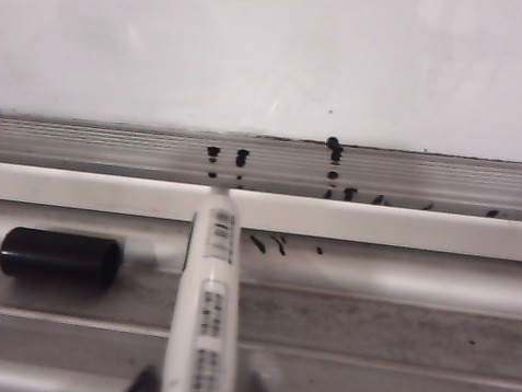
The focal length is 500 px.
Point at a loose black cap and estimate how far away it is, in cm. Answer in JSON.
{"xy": [62, 255], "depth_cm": 14.6}
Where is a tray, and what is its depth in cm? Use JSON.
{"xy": [433, 291], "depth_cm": 14.5}
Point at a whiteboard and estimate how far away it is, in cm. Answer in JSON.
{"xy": [236, 27], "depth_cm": 13.1}
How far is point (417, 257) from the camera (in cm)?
15.1
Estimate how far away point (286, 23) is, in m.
0.13
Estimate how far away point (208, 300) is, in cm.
11.2
